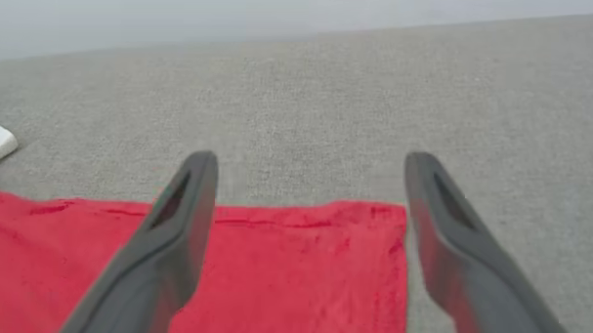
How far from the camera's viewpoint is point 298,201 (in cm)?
28.6

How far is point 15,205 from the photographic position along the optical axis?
0.312 meters

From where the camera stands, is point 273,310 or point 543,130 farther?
point 543,130

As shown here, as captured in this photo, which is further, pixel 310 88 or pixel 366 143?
pixel 310 88

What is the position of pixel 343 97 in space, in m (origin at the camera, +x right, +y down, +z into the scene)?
(0.036, -0.053, 0.364)

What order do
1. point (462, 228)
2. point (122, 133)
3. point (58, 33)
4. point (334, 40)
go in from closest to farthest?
point (462, 228) → point (122, 133) → point (334, 40) → point (58, 33)

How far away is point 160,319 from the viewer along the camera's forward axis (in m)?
0.076

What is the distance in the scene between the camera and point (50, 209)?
0.304 metres

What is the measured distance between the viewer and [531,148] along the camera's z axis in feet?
0.969

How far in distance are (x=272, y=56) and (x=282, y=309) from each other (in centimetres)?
26.8

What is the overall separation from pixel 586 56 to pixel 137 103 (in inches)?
14.37

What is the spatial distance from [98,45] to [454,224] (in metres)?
0.718

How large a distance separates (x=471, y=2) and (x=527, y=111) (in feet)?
1.093

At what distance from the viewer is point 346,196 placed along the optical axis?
0.283m

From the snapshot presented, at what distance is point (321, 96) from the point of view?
36.8 centimetres

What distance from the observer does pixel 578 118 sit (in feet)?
1.019

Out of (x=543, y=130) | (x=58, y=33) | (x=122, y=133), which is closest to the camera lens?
(x=543, y=130)

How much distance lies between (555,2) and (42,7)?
692mm

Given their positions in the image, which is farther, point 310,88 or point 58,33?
point 58,33

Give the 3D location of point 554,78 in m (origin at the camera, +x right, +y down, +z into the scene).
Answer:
(0.193, -0.066, 0.351)

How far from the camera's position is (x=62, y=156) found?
0.353 meters

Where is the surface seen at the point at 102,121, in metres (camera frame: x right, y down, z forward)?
(-0.154, -0.036, 0.383)

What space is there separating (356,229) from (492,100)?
0.513 ft
